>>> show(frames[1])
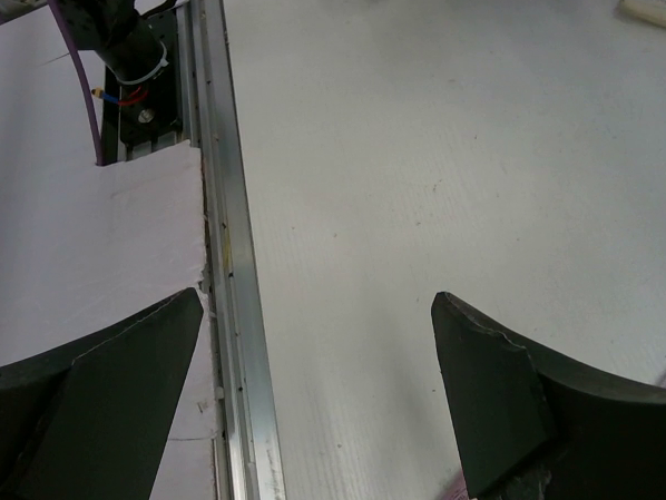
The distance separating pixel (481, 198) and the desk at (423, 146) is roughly 6.9 cm.
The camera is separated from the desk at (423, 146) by 36.4 cm.
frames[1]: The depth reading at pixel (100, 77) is 53.8 cm.
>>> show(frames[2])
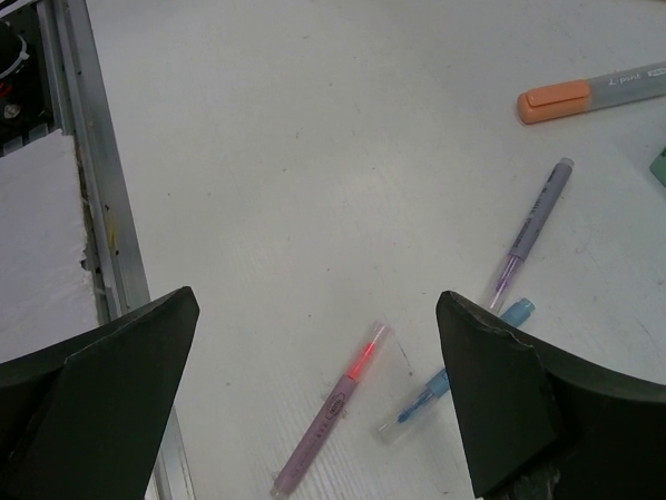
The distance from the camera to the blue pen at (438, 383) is 25.7 cm.
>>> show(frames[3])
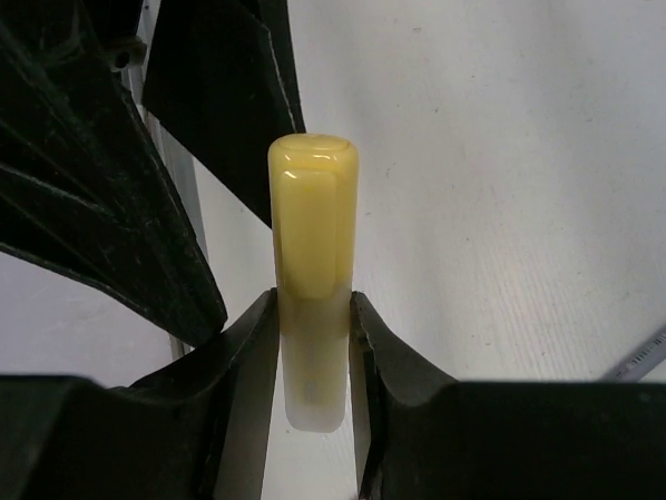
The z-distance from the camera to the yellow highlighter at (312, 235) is 11.5 cm.
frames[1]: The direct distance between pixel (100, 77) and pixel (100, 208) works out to 20.8 cm.
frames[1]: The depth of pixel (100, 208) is 43.6 cm.
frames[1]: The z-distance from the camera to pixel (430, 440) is 26.9 cm.
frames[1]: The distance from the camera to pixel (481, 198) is 33.0 cm.
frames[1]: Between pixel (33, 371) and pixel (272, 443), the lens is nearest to pixel (33, 371).
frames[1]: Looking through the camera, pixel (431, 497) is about 25.6 cm away.
